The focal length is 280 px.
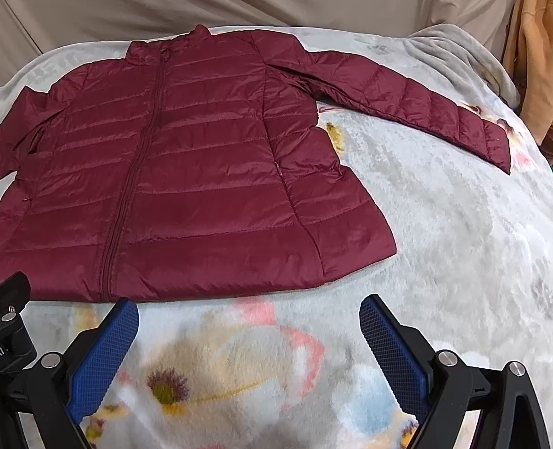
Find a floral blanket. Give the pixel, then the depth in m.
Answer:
(454,281), 0.260 m

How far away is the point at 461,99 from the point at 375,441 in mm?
548

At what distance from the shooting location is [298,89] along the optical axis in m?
0.419

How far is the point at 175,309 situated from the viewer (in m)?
0.234

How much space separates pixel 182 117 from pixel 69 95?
298mm

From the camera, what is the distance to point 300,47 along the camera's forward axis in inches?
18.85

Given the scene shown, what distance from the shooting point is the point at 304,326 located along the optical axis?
0.766ft

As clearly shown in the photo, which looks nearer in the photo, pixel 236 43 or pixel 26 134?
pixel 26 134

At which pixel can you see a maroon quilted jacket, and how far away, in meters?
[174,189], 0.284 meters

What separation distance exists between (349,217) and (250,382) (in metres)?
0.180

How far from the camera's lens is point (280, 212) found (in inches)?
10.95

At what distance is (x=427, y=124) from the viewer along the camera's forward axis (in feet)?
1.287

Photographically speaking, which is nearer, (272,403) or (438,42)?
(272,403)

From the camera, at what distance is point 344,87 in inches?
16.21

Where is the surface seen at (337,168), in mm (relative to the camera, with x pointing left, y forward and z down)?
(-73, 328, -66)

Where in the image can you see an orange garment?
(546, 51)

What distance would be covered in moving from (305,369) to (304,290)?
2.81 inches

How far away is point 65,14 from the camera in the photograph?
429 mm

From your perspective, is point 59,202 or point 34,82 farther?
point 34,82

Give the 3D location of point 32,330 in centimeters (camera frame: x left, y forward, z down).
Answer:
(24.1, 19.2, 10.9)
